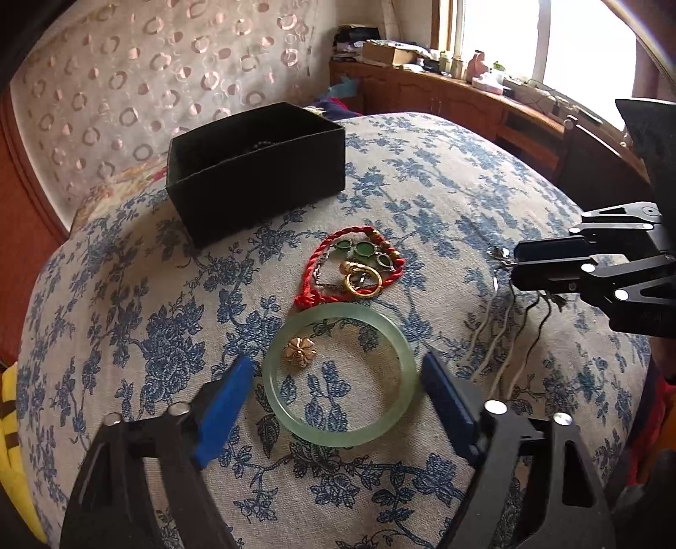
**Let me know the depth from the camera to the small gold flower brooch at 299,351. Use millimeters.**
~122 millimeters.

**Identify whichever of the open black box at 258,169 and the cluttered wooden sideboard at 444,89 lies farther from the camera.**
The cluttered wooden sideboard.

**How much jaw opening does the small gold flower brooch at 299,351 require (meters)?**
~0.015 meters.

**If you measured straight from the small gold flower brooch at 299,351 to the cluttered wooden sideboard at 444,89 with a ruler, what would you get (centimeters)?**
~153.5 centimeters.

